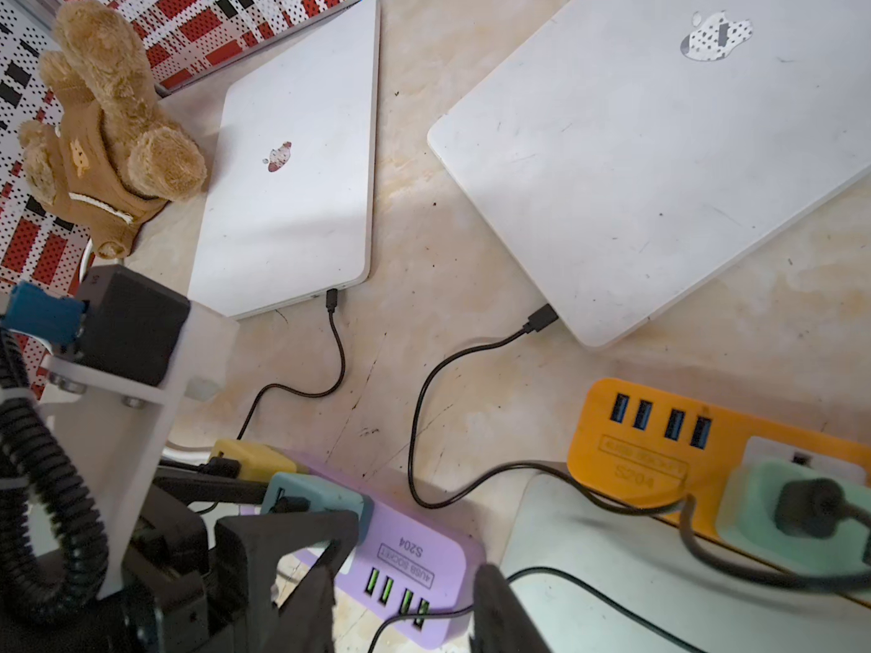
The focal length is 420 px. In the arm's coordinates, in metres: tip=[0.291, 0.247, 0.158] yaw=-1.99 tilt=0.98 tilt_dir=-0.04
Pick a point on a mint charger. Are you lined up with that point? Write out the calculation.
Mint charger: at (829, 535)
Spot straight below the gripper: (533, 583)
Offset right in the picture ≈ 0.094 m
Offset up in the picture ≈ 0.015 m
Picture right, in the arm's axes = (cos(yaw), sin(yaw)) = (cos(-1.99), sin(-1.99)) = (-0.407, -0.913)
Picture up, in the arm's axes = (-sin(yaw), cos(yaw)) = (0.913, -0.407)
Move = offset right × picture right + offset up × picture up = 0.094 × (-0.407, -0.913) + 0.015 × (0.913, -0.407) = (-0.025, -0.092) m
Target = tip + move = (0.291, 0.247) + (-0.025, -0.092) = (0.266, 0.155) m
Distance to move = √((-0.025)² + (-0.092)²) = 0.095 m
Lined up (within 0.02 m)? 0.095 ≥ 0.02, so no
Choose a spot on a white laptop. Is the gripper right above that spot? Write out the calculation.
White laptop: at (294, 193)
Spot straight below the gripper: (533, 583)
Offset right in the picture ≈ -0.173 m
Offset up in the picture ≈ 0.297 m
Picture right, in the arm's axes = (cos(yaw), sin(yaw)) = (cos(-1.99), sin(-1.99)) = (-0.407, -0.913)
Picture up, in the arm's axes = (-sin(yaw), cos(yaw)) = (0.913, -0.407)
Move = offset right × picture right + offset up × picture up = -0.173 × (-0.407, -0.913) + 0.297 × (0.913, -0.407) = (0.342, 0.037) m
Target = tip + move = (0.291, 0.247) + (0.342, 0.037) = (0.633, 0.284) m
Distance to move = √(0.342² + 0.037²) = 0.344 m
Lined up (within 0.02 m)? 0.344 ≥ 0.02, so no
